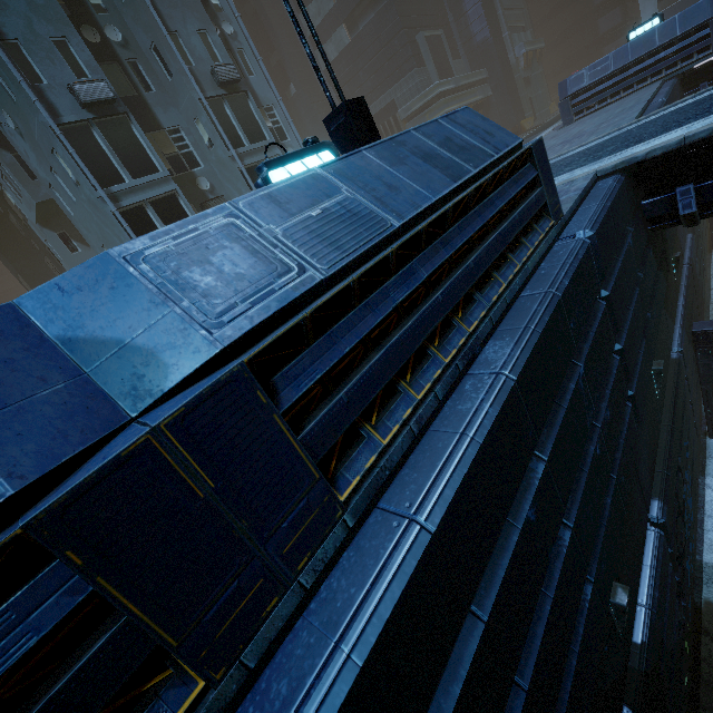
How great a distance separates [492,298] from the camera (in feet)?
12.3

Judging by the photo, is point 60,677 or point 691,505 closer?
point 60,677

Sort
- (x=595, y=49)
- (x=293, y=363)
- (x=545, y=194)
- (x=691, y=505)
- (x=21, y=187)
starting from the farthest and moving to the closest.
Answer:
(x=595, y=49)
(x=21, y=187)
(x=691, y=505)
(x=545, y=194)
(x=293, y=363)

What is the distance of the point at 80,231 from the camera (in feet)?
52.3

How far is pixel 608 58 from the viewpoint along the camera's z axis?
16.5 meters

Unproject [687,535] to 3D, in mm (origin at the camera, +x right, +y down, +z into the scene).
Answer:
(8164, 4404, 8781)

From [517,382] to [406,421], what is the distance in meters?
1.04

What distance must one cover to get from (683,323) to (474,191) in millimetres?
11941

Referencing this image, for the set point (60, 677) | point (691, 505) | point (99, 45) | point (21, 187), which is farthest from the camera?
point (21, 187)

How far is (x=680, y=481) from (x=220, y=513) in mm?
11011

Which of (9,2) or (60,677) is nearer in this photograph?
(60,677)

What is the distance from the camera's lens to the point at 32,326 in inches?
75.5

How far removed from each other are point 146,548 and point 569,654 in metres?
4.18

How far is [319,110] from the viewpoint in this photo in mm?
33219

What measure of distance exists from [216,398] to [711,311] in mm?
27097

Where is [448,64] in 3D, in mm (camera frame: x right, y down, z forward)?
(8028, -25545, 31141)

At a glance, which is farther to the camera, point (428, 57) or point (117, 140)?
point (428, 57)

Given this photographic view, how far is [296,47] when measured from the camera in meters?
32.2

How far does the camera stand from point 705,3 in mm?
14125

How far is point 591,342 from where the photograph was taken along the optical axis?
14.7 ft

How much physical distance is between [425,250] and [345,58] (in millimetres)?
37973

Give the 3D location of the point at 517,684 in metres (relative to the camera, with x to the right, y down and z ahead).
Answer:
(1.26, 2.58, 2.80)

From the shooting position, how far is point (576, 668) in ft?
11.4
